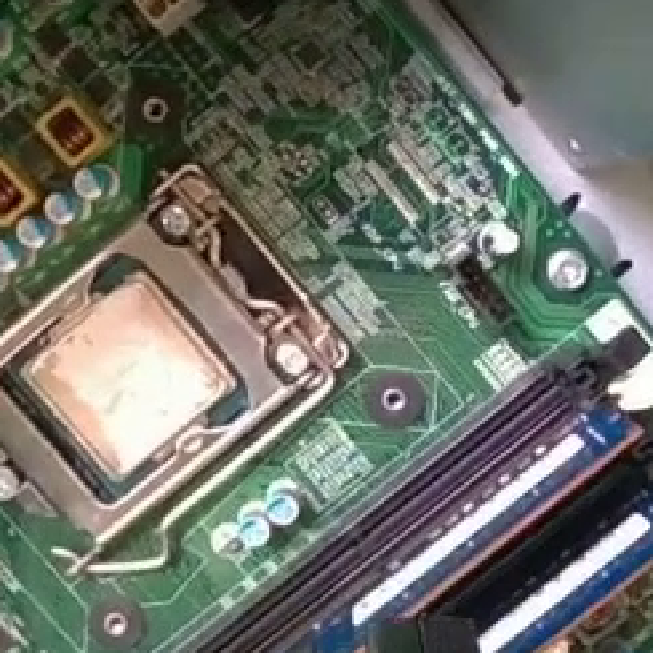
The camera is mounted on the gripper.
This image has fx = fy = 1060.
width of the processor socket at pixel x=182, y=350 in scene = 6.7 cm
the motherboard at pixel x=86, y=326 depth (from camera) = 20.7 cm
